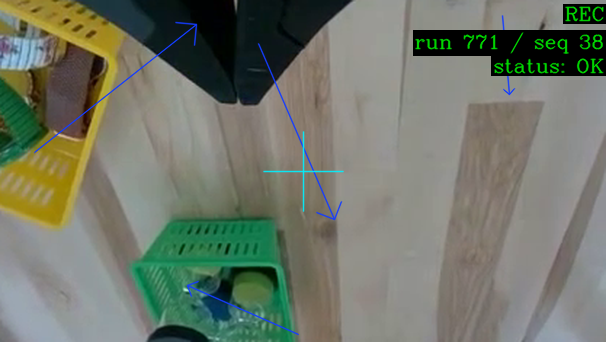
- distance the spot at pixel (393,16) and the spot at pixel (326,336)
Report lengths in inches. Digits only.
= 13.4
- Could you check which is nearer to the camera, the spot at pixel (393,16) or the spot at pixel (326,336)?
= spot at pixel (393,16)
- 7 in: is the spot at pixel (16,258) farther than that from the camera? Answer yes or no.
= yes
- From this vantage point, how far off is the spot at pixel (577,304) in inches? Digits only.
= 17.0
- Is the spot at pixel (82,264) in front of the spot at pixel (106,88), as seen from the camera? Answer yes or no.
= no
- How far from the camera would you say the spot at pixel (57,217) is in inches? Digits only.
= 12.4
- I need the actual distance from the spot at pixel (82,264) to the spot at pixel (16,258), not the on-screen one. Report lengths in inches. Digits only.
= 2.5
